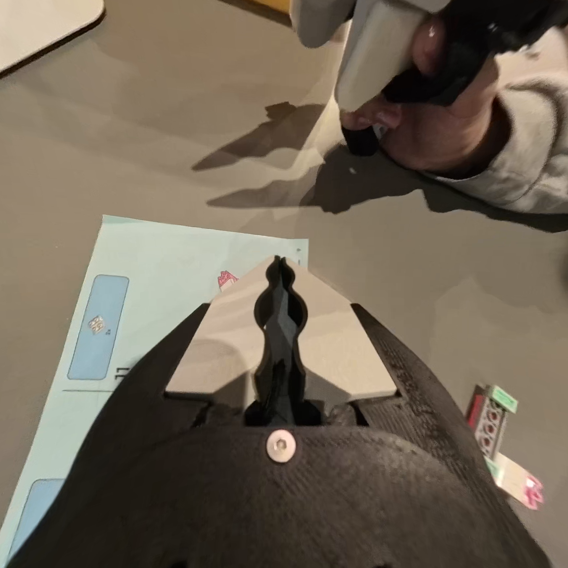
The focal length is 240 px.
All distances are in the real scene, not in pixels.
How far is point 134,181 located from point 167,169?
0.88 inches

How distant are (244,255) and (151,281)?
2.18 inches

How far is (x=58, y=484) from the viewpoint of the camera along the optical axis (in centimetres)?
10.5

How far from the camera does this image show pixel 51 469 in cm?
10.6

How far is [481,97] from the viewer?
12.0cm

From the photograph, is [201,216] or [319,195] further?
[319,195]

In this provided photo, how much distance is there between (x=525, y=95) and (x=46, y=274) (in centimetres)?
31.6

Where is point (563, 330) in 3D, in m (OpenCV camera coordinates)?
(0.216, 0.036, 0.184)

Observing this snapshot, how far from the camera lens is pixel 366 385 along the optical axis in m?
0.07

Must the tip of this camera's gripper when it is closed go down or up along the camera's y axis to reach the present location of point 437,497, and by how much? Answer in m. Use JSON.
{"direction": "down", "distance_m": 0.054}

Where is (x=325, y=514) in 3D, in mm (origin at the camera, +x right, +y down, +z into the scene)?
(7, 40, 41)

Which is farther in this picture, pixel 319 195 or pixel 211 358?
pixel 319 195

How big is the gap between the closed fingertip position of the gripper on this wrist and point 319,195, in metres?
0.06

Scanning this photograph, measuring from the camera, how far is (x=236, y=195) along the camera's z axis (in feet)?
0.54

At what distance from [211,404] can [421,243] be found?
184mm

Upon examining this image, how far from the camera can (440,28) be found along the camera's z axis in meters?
0.09

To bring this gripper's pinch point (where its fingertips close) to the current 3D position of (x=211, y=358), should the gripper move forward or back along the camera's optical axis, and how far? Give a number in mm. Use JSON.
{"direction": "back", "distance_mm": 79}

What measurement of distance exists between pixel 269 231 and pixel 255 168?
0.05 meters

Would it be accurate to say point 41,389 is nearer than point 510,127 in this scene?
Yes

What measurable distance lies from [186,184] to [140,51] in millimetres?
123

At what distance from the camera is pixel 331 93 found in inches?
8.31

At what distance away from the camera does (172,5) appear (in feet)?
0.67

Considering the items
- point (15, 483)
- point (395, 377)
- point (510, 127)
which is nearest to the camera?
point (395, 377)

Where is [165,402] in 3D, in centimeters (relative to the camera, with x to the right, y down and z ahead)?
(-3.1, 3.1, 6.2)

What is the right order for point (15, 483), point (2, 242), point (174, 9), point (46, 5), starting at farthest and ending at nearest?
point (174, 9) → point (46, 5) → point (2, 242) → point (15, 483)

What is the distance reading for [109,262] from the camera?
5.36 inches

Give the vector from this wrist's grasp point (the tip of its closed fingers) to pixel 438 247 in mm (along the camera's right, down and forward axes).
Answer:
(120, -13, 33)
